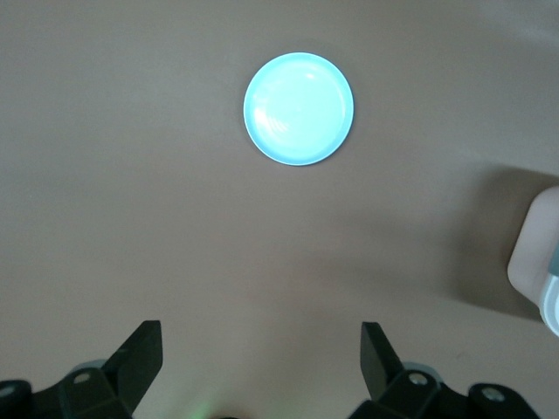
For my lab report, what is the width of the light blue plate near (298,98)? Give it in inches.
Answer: My estimate is 7.3 in.
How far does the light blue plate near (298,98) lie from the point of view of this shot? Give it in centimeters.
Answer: Roughly 57.7 cm.
